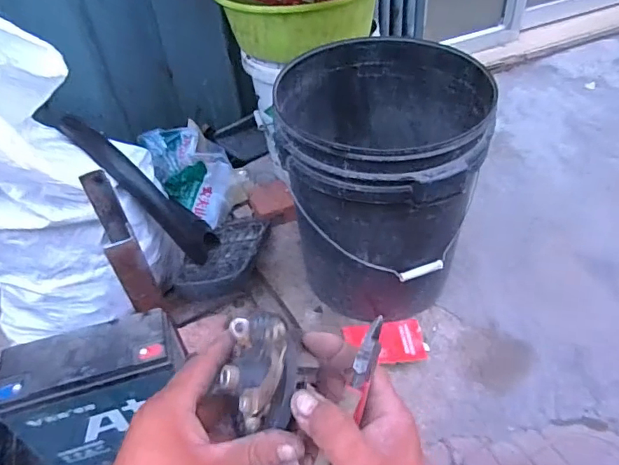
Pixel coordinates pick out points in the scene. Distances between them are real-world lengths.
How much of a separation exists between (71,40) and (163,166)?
11.81 inches

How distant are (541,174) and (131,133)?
1.048 m

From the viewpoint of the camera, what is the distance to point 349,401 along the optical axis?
31.7 centimetres

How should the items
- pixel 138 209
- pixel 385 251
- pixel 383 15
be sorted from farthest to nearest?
pixel 383 15 → pixel 138 209 → pixel 385 251

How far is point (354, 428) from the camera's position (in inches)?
11.72

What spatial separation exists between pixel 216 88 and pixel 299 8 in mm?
434

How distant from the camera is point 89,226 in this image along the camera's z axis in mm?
795

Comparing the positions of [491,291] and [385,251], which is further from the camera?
[491,291]

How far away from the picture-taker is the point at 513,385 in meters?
0.842

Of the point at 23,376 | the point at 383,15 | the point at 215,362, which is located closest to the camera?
the point at 215,362

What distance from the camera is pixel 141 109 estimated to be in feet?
3.799

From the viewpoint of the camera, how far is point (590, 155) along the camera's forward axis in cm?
130.5

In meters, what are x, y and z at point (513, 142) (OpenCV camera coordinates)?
(0.589, -0.258, 1.359)

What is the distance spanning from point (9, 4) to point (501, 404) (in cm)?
117.6

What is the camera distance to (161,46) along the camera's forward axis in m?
1.127

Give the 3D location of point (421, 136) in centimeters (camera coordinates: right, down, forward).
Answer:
(22.6, -19.0, 95.0)

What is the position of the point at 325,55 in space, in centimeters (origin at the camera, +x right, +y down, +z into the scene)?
(3.1, -32.2, 88.8)

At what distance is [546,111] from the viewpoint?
1.459 m

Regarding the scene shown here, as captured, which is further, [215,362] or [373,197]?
[373,197]

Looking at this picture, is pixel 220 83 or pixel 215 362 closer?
pixel 215 362

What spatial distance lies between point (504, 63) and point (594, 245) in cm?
97.1

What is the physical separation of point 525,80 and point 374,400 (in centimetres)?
159.1

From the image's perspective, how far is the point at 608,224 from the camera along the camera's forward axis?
1.078 m
